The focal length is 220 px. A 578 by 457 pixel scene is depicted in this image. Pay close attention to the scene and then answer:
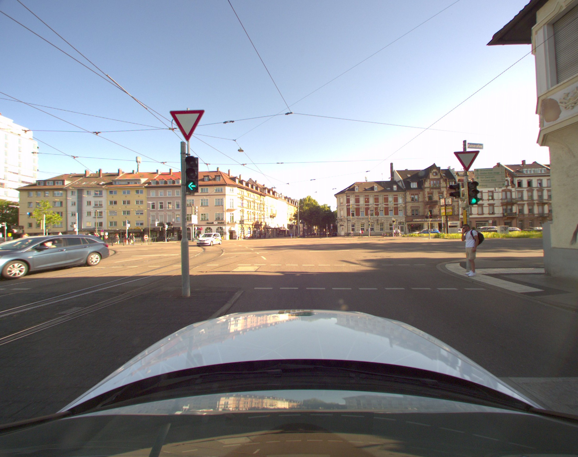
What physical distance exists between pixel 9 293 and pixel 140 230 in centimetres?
5972

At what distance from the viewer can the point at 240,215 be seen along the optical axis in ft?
197

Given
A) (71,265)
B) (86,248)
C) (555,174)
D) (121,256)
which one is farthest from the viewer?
(121,256)

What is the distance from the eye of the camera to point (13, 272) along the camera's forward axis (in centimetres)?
733

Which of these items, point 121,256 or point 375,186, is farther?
point 375,186

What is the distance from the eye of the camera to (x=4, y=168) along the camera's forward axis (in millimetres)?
73225

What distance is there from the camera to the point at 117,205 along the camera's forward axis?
188ft

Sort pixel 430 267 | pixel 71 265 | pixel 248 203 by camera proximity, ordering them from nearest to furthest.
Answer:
1. pixel 430 267
2. pixel 71 265
3. pixel 248 203

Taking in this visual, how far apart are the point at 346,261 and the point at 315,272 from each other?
3239 millimetres

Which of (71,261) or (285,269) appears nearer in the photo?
(285,269)

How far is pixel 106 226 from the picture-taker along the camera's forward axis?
5714cm

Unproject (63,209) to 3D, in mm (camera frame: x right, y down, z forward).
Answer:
(-60987, -4562, 57378)

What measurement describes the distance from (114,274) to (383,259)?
37.0ft

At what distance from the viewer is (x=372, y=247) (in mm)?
17478

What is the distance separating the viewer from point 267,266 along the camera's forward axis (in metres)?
8.81

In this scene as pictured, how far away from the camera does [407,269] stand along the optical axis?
8.08m

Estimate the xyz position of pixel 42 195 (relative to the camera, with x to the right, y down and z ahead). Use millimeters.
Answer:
(-66730, -8338, 57614)

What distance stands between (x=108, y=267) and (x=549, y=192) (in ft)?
51.8

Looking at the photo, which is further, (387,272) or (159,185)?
(159,185)

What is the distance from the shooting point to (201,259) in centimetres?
1172

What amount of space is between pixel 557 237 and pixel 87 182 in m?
83.7

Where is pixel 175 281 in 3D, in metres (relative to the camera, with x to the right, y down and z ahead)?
(-3.48, 1.57, 6.38)

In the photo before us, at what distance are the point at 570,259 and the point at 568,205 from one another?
1424 millimetres
